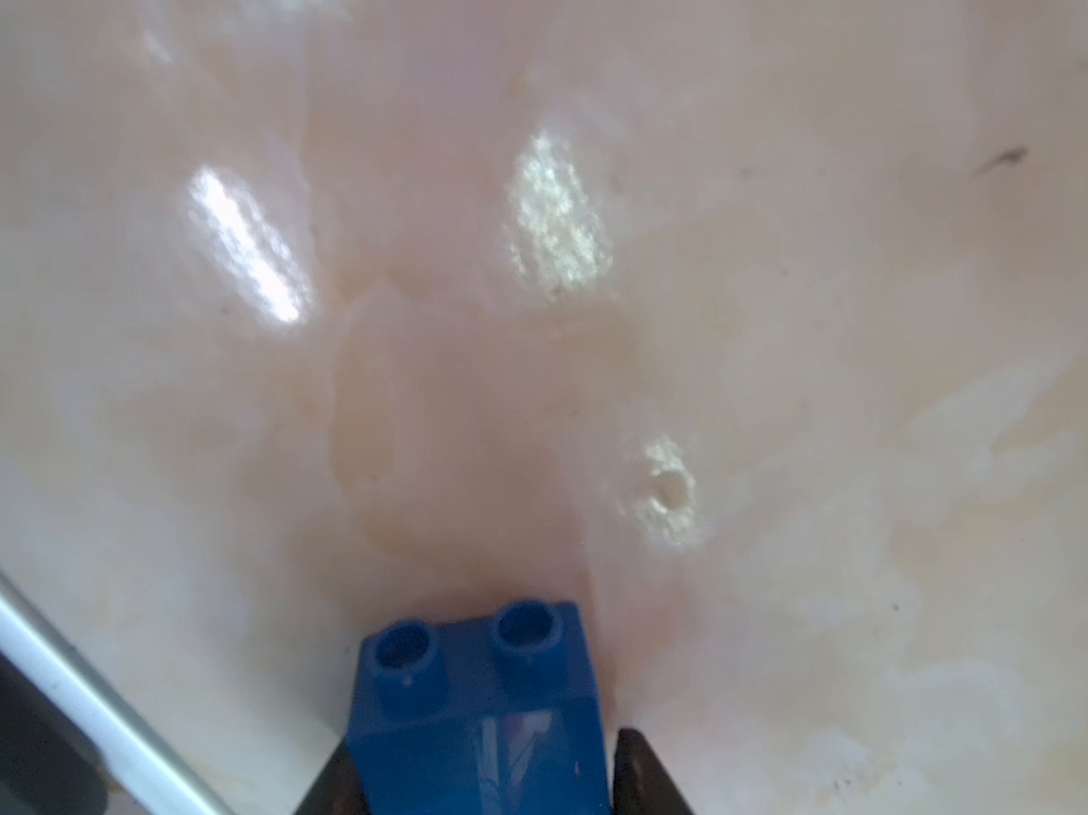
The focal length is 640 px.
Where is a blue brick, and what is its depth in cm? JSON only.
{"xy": [472, 712], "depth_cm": 7.8}
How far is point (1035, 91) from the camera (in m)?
0.07
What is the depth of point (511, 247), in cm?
7.2
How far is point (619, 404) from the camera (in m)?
0.08
